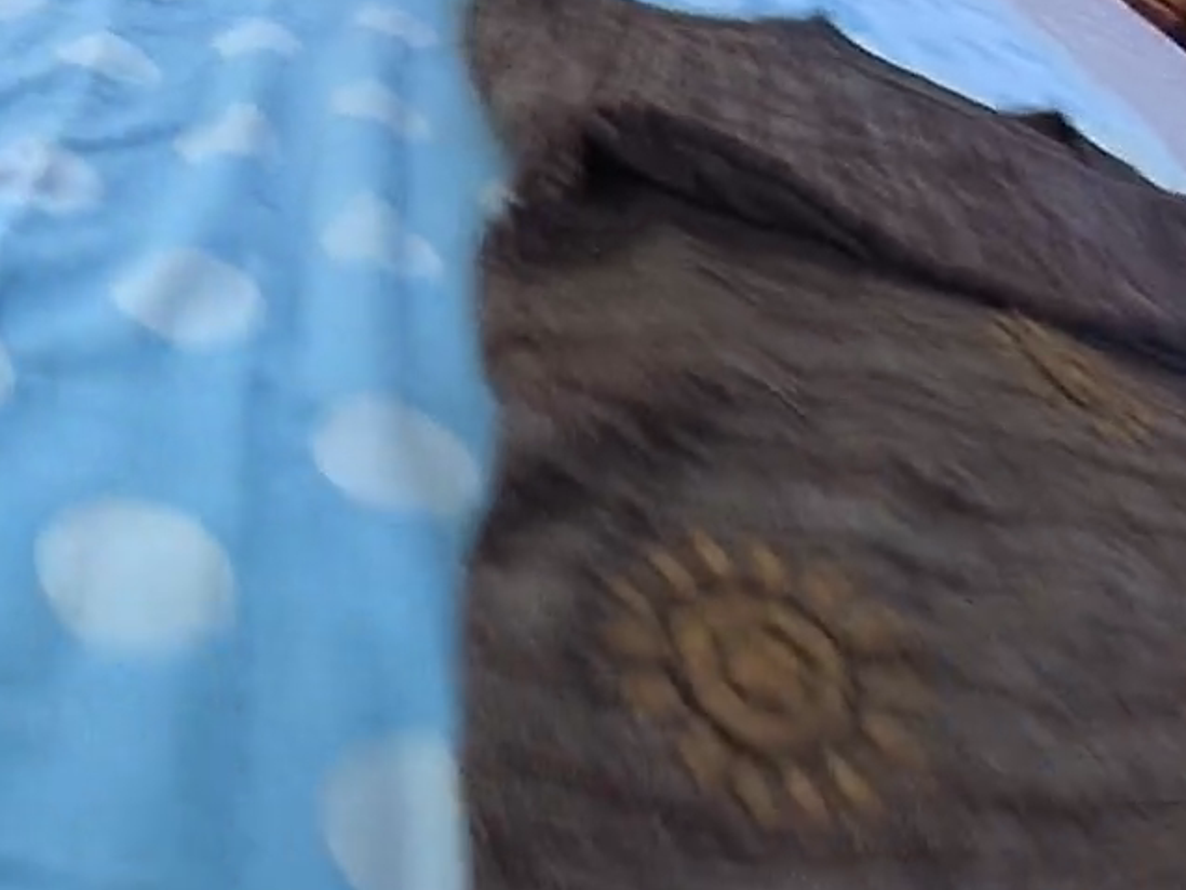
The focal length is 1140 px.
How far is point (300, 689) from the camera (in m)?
0.149
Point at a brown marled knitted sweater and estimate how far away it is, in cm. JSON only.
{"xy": [987, 565], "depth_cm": 22.2}
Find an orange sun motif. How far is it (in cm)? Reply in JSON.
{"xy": [781, 682], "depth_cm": 18.2}
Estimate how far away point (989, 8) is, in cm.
67.0
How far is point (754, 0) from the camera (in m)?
0.457
